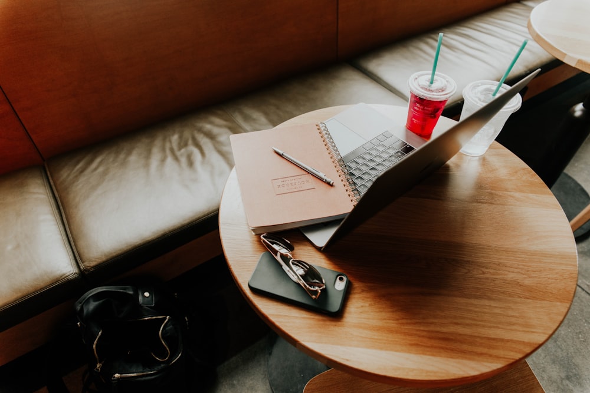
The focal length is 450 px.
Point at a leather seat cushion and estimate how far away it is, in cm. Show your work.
Location: (176, 170)
Opposite edges: (69, 232), (361, 73)
Size in pixels = sqrt((361 - 69)^2 + (232 - 73)^2) = 332 px
Physical size: about 74.1 cm
Depth = focal length * physical size / size in pixels = 450 * 74.1 / 332 = 100.4 cm
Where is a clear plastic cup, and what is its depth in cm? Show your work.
Location: (494, 125)
Opposite edges: (478, 155), (492, 81)
Size in pixels = sqrt((492 - 478)^2 + (155 - 81)^2) = 75 px
Physical size: about 13.1 cm
Depth = focal length * physical size / size in pixels = 450 * 13.1 / 75 = 78.6 cm
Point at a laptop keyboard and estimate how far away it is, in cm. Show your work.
Location: (374, 159)
Opposite edges: (350, 177), (401, 139)
Size in pixels = sqrt((401 - 350)^2 + (177 - 139)^2) = 64 px
Physical size: about 10.5 cm
Depth = focal length * physical size / size in pixels = 450 * 10.5 / 64 = 73.8 cm
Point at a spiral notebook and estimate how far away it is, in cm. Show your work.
Location: (288, 181)
Opposite edges: (233, 154), (356, 202)
Size in pixels = sqrt((356 - 233)^2 + (202 - 154)^2) = 132 px
Physical size: about 20.8 cm
Depth = focal length * physical size / size in pixels = 450 * 20.8 / 132 = 70.9 cm
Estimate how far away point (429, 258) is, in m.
0.655
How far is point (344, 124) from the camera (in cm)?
81.7
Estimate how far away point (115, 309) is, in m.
0.856
